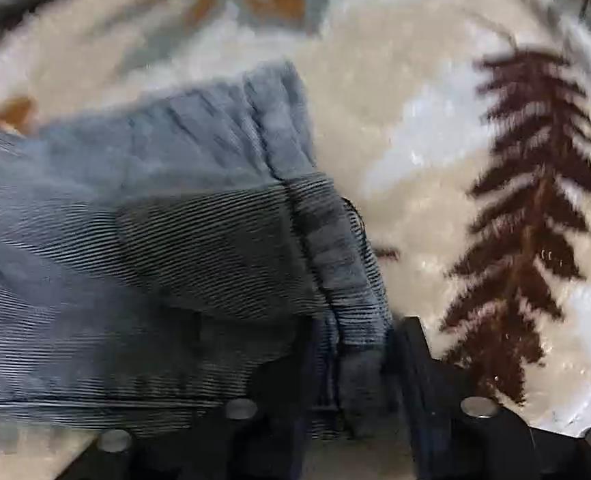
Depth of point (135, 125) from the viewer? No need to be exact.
approximately 17 cm
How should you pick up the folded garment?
Pinch a folded edge and lift gently.
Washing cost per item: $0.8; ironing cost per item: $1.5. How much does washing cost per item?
$0.8 per item
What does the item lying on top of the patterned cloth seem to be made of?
It seems to be made of a woven, denim-like fabric.
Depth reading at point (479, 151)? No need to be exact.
approximately 16 cm
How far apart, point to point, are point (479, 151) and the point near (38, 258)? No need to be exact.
approximately 18 cm
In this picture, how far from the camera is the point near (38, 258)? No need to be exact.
approximately 14 cm
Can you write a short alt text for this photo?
A folded piece of grey-blue fabric lies on a cream cloth with a dark leaf print, with black gripper parts in the foreground.
